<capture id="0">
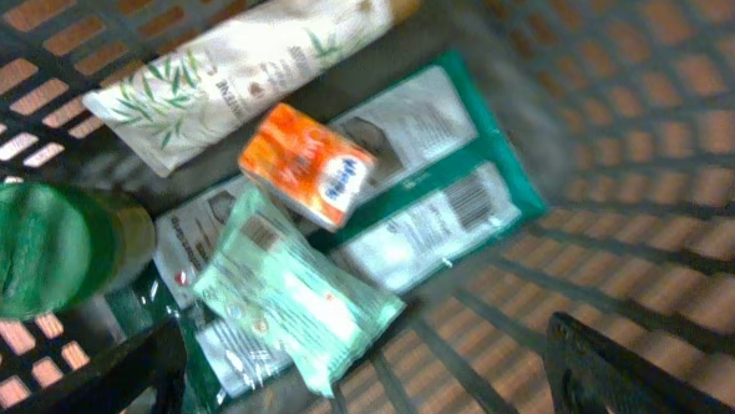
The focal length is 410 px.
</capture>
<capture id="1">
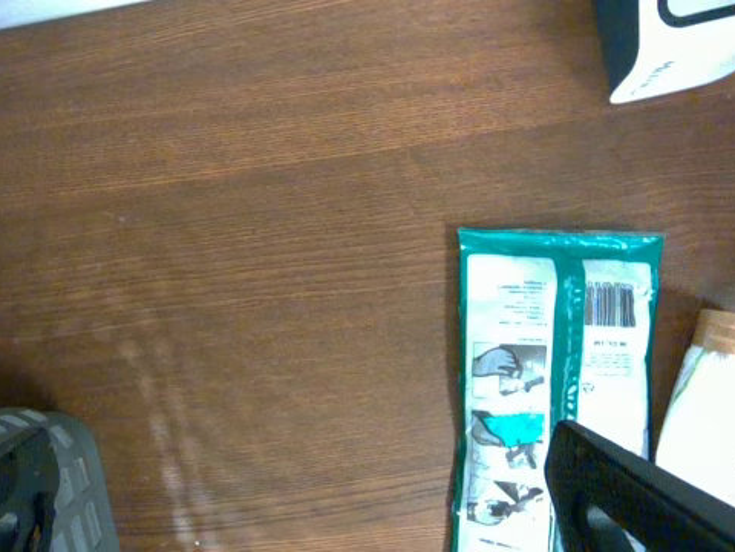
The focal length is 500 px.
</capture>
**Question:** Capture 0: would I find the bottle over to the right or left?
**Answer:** left

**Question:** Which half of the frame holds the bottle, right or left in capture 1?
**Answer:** right

